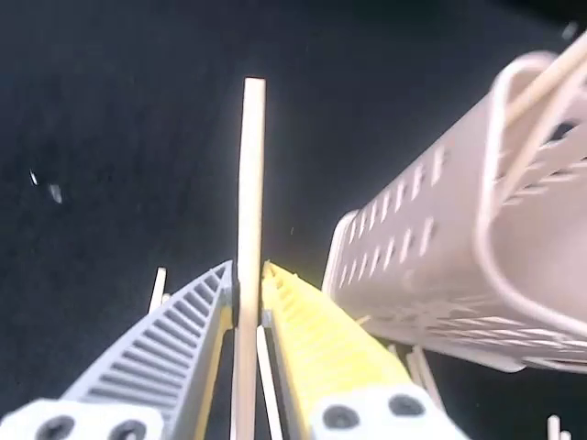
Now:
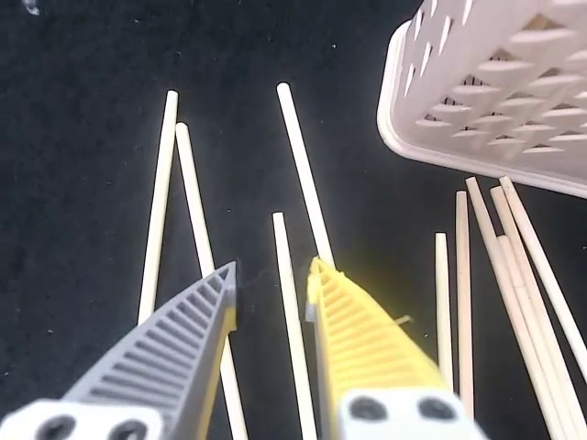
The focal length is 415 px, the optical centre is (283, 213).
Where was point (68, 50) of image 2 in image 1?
[81, 230]
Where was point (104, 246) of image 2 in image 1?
hidden
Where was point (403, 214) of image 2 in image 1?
hidden
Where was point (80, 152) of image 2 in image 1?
[84, 316]
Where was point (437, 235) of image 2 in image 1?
hidden
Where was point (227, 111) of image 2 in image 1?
hidden
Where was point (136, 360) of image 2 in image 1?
on the gripper
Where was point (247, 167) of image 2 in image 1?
hidden
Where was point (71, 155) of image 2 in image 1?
[76, 318]
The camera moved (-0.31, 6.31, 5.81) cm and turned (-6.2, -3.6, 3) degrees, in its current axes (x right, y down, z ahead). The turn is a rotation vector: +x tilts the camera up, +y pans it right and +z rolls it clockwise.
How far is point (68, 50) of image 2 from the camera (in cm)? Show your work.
Match in image 1: (81, 230)
Lens distortion: small
With the camera's turn undone = (81, 230) rotated by (6.2, 3.6, -3) degrees = (112, 195)
Disparity in y = 195 − 50 = 145 px
Pixels from centre = 195 − 213 = -18 px
Depth = (focal length × move down − pixels from centre × move ahead) ÷ disparity = (415 × 6.31 − (-18) × 5.81) ÷ 145 = (2618.65 − (-104.58)) ÷ 145 = 2723.23 ÷ 145 = 18.8 cm
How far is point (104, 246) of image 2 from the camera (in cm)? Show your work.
Match in image 1: hidden, so can't triangulate
Depth ≈ 17.7 cm
